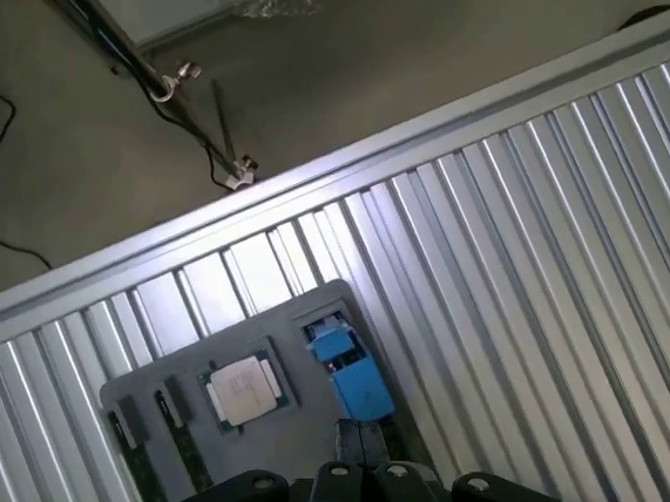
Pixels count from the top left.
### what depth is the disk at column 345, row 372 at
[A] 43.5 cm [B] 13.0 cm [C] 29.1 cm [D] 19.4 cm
D

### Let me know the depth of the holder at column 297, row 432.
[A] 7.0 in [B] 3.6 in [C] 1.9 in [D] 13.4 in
D

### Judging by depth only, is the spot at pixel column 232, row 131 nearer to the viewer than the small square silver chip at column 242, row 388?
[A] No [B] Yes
A

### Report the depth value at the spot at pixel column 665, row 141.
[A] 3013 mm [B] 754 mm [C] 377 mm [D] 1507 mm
C

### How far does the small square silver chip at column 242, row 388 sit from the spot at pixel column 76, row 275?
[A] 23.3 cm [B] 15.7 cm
B

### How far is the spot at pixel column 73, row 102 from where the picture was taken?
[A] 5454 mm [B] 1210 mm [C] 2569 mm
B

